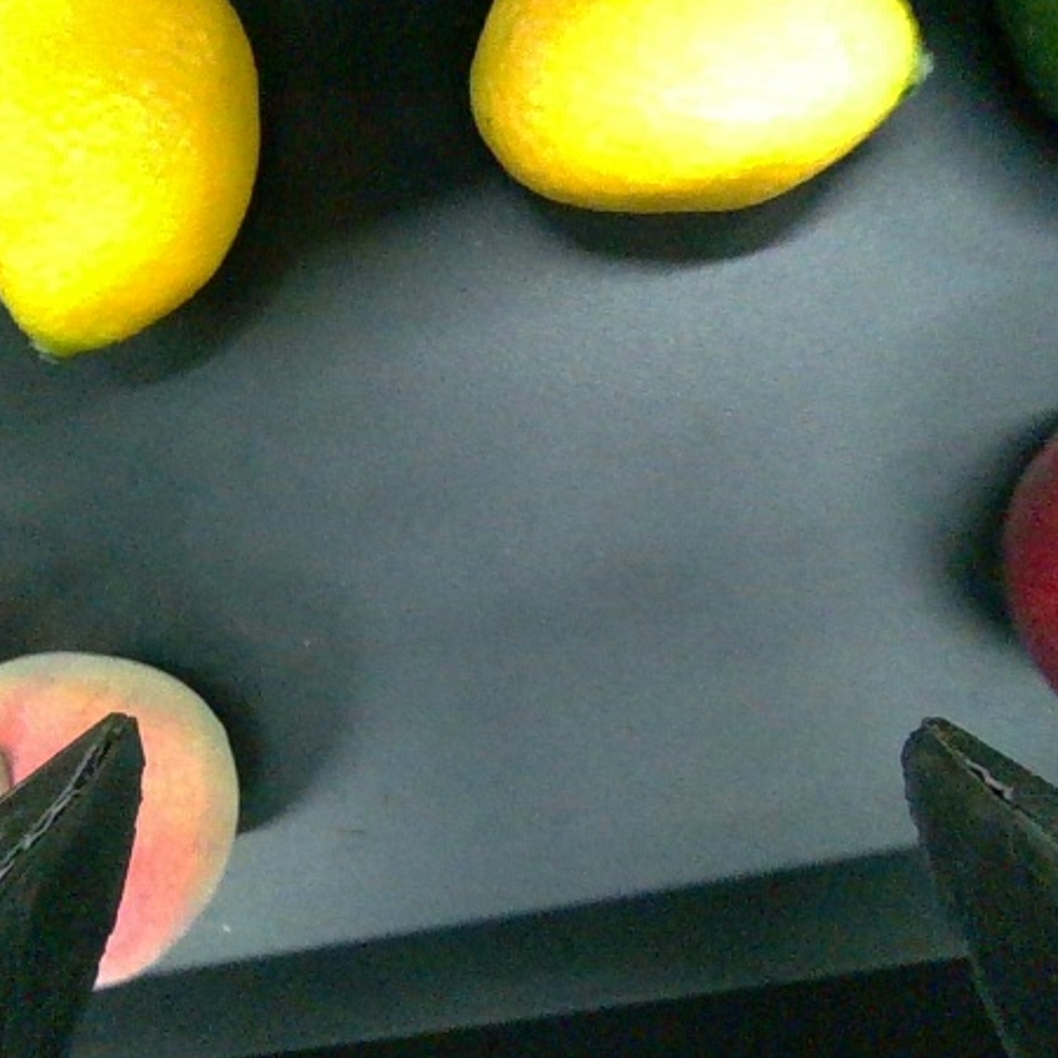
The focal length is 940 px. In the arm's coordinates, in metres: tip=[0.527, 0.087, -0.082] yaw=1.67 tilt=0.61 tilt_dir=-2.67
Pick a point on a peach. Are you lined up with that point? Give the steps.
Peach: at (168, 809)
Going straight down, the gripper lands at: (598, 657)
Error right in the image ≈ -0.091 m
Error up in the image ≈ -0.034 m
Image right, in the arm's axes = (cos(yaw), sin(yaw)) = (cos(1.67), sin(1.67)) = (-0.099, 0.995)
Image up, in the arm's axes = (-sin(yaw), cos(yaw)) = (-0.995, -0.099)
Move = error right × image right + error up × image up = -0.091 × (-0.099, 0.995) + (-0.034) × (-0.995, -0.099) = (0.043, -0.087) m
Goal = tip + move = (0.527, 0.087) + (0.043, -0.087) = (0.570, 0.000) m
Distance to move = √(0.043² + (-0.087)²) = 0.097 m
Lined up (within 0.02 m)? 0.097 ≥ 0.02, so no
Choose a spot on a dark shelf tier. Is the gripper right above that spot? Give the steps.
Dark shelf tier: at (581, 558)
Going straight down, the gripper lands at: (598, 657)
Error right in the image ≈ -0.004 m
Error up in the image ≈ 0.023 m
Image right, in the arm's axes = (cos(yaw), sin(yaw)) = (cos(1.67), sin(1.67)) = (-0.099, 0.995)
Image up, in the arm's axes = (-sin(yaw), cos(yaw)) = (-0.995, -0.099)
Move = error right × image right + error up × image up = -0.004 × (-0.099, 0.995) + 0.023 × (-0.995, -0.099) = (-0.022, -0.006) m
Goal = tip + move = (0.527, 0.087) + (-0.022, -0.006) = (0.505, 0.081) m
Distance to move = √((-0.022)² + (-0.006)²) = 0.023 m
Lined up (within 0.02 m)? 0.023 ≥ 0.02, so no
